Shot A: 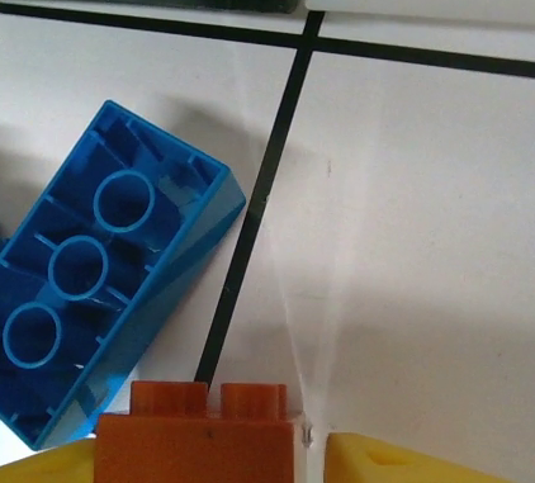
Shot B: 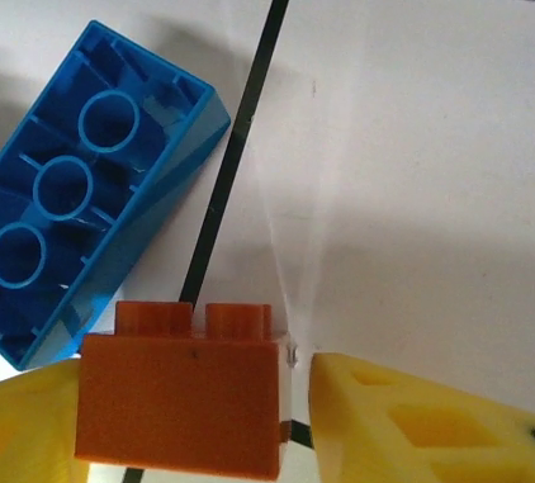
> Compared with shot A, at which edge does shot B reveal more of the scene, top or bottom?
bottom
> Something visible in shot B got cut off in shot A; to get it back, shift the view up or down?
down
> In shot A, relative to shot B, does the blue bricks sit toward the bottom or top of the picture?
bottom
